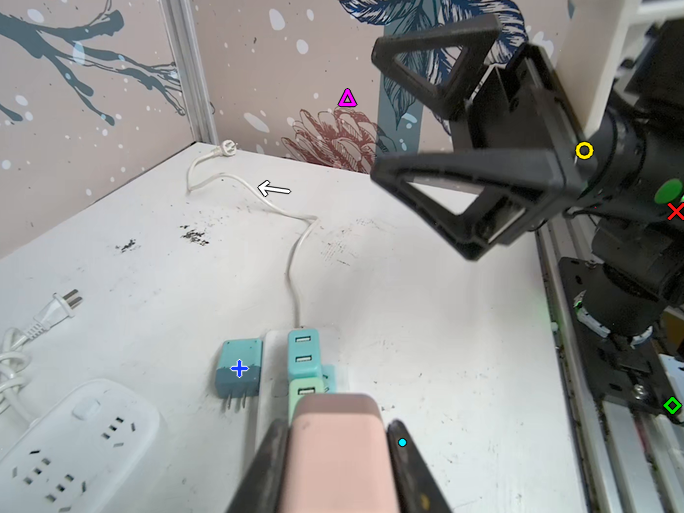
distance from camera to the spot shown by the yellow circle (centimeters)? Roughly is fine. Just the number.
16
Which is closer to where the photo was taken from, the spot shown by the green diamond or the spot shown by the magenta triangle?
spot shown by the green diamond
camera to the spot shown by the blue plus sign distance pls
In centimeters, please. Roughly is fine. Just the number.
31
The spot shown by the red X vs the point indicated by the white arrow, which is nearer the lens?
spot shown by the red X
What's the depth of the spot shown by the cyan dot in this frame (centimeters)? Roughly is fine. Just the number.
8
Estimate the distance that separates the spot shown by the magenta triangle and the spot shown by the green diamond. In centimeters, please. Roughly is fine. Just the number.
60
